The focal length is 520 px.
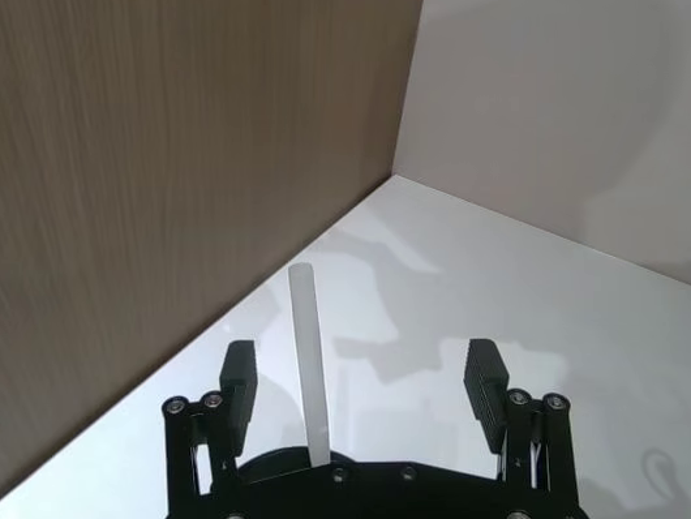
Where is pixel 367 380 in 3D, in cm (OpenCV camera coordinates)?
(1.7, 9.3, 39.9)

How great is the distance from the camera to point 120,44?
0.249 meters

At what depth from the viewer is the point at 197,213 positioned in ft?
1.181

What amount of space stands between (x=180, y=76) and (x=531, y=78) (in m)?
0.396

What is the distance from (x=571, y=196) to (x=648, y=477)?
32.1 centimetres

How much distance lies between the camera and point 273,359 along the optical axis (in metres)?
0.396

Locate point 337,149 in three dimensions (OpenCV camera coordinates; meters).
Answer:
(-0.008, -0.111, 0.514)

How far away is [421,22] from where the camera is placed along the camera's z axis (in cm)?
56.7

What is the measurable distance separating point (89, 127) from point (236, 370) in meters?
0.167

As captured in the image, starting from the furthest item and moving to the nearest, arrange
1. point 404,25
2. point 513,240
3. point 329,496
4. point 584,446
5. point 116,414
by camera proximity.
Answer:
point 513,240, point 404,25, point 584,446, point 116,414, point 329,496

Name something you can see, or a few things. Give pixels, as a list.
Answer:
- straw [308, 373]

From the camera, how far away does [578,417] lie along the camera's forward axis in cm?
40.5

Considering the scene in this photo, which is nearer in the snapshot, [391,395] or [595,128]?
[391,395]

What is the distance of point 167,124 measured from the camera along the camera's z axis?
30.0 centimetres

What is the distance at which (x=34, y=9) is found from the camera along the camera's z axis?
207mm

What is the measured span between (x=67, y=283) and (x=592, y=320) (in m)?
0.458

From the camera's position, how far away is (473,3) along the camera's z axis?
20.93 inches

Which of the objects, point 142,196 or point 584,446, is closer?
point 142,196
